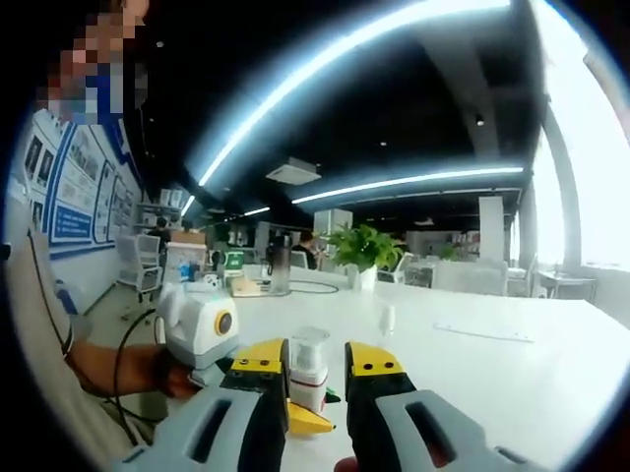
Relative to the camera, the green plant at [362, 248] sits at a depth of 0.92 meters.
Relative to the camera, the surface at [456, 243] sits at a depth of 4.67 meters.
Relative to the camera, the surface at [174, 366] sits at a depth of 0.15 meters.
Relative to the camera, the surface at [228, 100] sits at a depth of 2.10 meters.
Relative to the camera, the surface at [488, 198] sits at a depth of 3.73 meters.
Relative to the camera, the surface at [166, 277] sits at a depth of 0.74 meters.
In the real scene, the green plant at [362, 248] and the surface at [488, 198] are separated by 4.80 meters, point to point.
